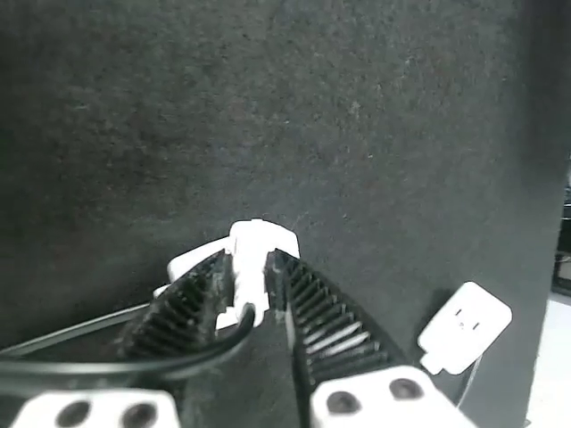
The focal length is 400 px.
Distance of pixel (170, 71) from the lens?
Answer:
The range from the camera to pixel (170, 71) is 5.9 in.
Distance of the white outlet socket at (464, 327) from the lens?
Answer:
The range from the camera to the white outlet socket at (464, 327) is 9.2 in.
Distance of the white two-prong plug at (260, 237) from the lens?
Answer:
The range from the camera to the white two-prong plug at (260, 237) is 5.4 in.
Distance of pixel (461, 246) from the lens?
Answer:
The range from the camera to pixel (461, 246) is 10.0 in.
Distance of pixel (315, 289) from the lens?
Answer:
The range from the camera to pixel (315, 289) is 4.4 in.
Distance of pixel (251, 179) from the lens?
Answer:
The range from the camera to pixel (251, 179) is 6.8 in.
